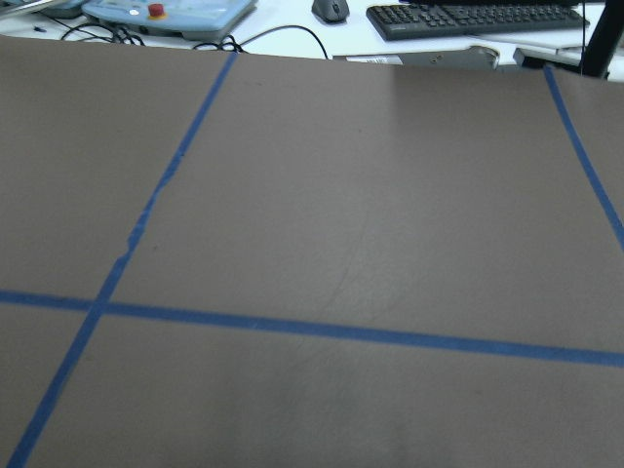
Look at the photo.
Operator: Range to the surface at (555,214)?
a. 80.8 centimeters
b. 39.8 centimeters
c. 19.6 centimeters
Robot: b. 39.8 centimeters
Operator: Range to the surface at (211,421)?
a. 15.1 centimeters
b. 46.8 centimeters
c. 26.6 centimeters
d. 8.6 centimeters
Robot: c. 26.6 centimeters
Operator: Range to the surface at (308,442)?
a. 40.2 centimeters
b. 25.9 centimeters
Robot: b. 25.9 centimeters
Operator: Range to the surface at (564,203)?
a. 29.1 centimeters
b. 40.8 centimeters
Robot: b. 40.8 centimeters
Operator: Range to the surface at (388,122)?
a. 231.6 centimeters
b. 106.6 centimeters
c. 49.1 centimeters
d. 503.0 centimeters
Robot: c. 49.1 centimeters
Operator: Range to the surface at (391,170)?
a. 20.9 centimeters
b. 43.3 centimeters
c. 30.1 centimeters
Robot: b. 43.3 centimeters
